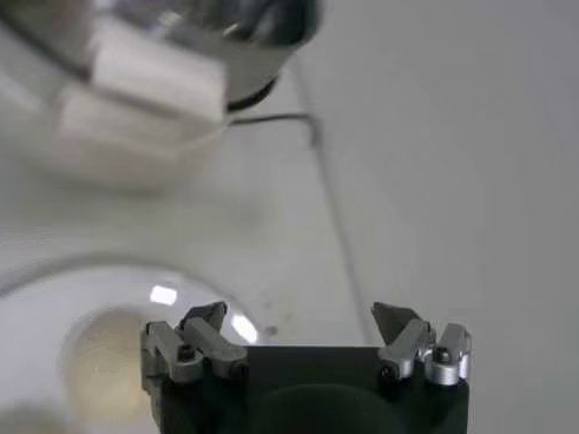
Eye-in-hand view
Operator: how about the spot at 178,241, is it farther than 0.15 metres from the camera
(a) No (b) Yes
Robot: (b) Yes
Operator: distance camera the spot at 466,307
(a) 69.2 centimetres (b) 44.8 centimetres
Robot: (b) 44.8 centimetres
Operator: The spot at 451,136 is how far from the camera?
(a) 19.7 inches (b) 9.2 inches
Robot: (a) 19.7 inches
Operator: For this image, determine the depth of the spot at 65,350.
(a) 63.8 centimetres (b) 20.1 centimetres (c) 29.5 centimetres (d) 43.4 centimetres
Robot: (c) 29.5 centimetres
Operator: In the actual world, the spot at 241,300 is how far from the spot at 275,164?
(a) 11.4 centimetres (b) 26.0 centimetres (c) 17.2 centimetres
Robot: (c) 17.2 centimetres
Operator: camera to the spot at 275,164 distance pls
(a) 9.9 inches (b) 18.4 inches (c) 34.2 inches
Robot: (b) 18.4 inches
